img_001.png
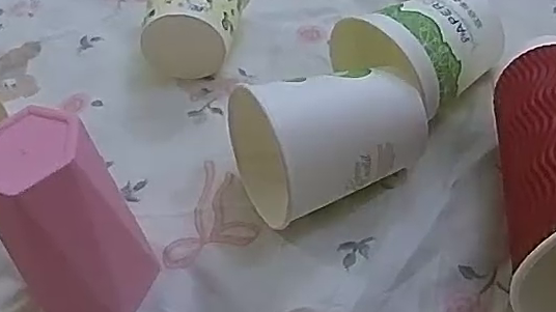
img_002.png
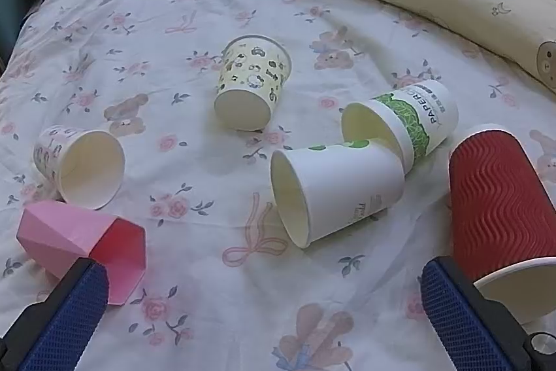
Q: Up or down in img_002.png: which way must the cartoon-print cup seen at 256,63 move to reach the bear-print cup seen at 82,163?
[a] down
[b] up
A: a
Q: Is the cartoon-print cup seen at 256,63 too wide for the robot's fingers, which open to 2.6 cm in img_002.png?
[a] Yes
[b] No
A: a
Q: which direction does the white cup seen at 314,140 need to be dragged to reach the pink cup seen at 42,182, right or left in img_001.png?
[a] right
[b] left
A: b
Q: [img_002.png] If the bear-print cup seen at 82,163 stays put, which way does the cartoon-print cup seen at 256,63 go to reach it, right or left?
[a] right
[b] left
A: b
